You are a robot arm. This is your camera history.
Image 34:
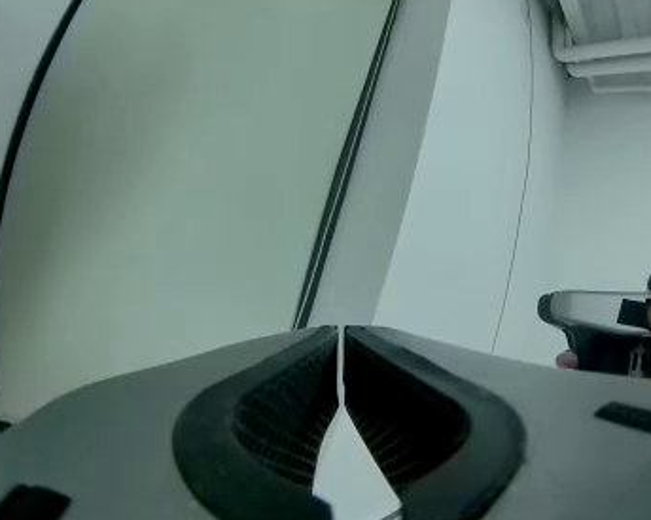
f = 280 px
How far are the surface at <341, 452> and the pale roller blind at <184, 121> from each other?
37.0 inches

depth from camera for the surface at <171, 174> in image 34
22.8 inches

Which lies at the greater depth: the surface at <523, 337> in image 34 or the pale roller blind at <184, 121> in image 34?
the surface at <523, 337> in image 34

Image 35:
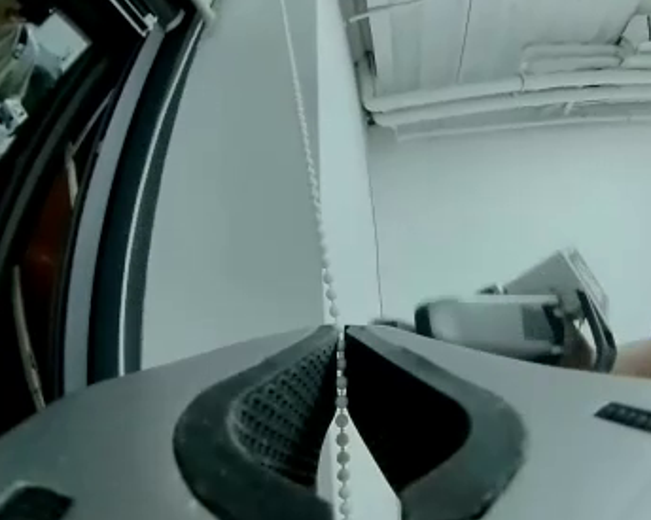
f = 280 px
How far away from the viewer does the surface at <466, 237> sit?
67.1 inches

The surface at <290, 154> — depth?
12.5 inches

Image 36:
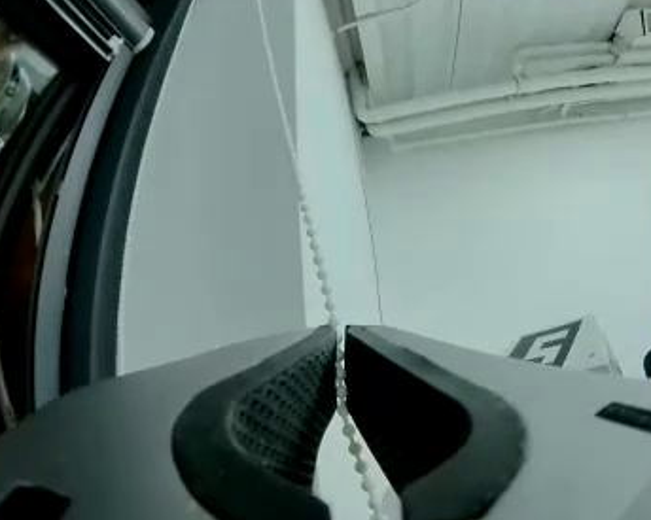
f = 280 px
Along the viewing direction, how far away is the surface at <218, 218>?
11.6 inches

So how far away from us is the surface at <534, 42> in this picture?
48.1 inches

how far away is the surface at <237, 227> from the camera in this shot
11.3 inches

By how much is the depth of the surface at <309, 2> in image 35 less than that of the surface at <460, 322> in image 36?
49.5 inches

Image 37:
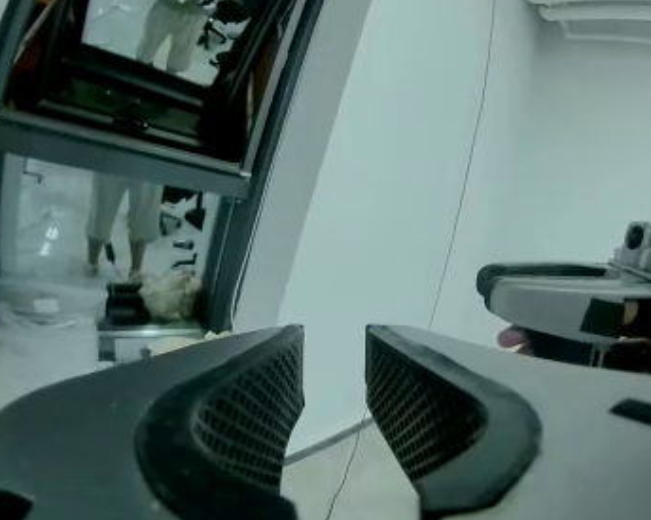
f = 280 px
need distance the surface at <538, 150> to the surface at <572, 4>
36.6 inches

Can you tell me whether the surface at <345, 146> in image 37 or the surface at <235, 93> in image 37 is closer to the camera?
the surface at <345, 146> in image 37

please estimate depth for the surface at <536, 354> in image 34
58.8 inches

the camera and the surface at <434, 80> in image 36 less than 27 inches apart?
no

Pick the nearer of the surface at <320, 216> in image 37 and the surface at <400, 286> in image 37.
the surface at <320, 216> in image 37

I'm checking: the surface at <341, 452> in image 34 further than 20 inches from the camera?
yes

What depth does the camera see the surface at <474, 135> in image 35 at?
69.9 inches

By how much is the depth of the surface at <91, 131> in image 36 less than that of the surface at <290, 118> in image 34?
15.2 inches

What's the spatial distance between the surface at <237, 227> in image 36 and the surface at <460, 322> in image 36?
64.6 inches

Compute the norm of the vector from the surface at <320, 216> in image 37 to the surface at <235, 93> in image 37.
25.2 inches

